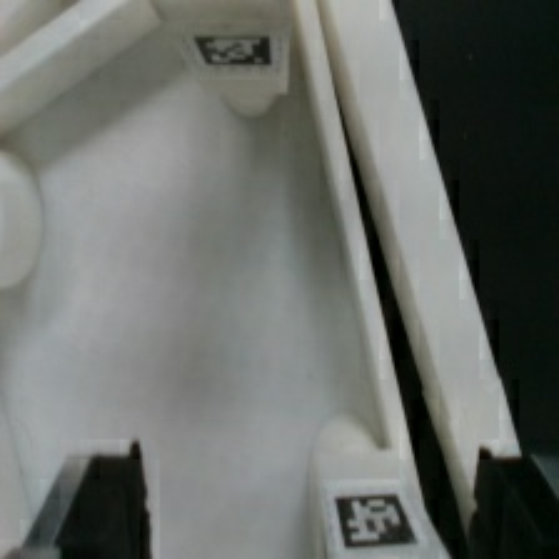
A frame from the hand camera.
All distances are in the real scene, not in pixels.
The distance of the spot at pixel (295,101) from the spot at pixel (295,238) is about 33 millimetres.
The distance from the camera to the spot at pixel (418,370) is 172 millimetres.
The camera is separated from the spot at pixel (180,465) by 178 millimetres.
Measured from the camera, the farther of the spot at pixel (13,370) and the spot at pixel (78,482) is the spot at pixel (13,370).
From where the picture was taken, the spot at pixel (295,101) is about 171 millimetres away.
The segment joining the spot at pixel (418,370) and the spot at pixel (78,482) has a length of 137 millimetres.
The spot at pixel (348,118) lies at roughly 157 millimetres from the camera.
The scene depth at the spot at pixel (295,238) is 173 millimetres.
